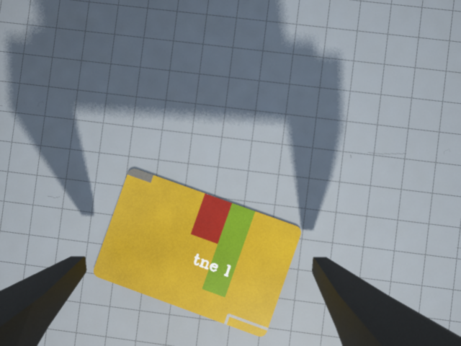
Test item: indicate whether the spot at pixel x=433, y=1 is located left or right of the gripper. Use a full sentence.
To reach the spot at pixel x=433, y=1, the hand has to go right.
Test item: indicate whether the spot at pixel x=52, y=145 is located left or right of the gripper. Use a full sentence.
To reach the spot at pixel x=52, y=145, the hand has to go left.
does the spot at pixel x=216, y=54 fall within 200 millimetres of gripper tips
Yes.
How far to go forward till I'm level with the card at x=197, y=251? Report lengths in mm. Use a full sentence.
Along the tool axis, the card at x=197, y=251 sits beyond the tool tip by 15 millimetres.
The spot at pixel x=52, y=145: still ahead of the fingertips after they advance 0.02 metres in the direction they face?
Yes.
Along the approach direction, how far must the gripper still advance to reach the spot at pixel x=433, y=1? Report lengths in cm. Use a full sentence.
Along the tool axis, the spot at pixel x=433, y=1 sits beyond the tool tip by 4.0 centimetres.
